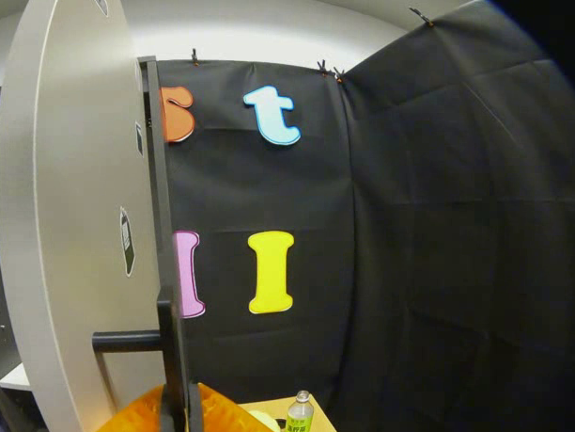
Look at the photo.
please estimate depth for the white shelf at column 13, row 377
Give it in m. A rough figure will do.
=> About 0.31 m.
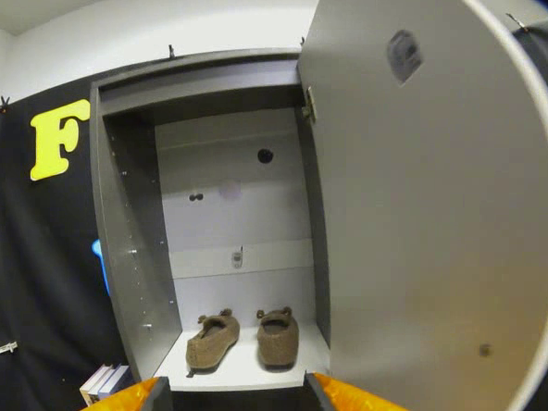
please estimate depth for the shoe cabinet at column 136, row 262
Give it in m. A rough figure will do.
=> About 0.51 m.
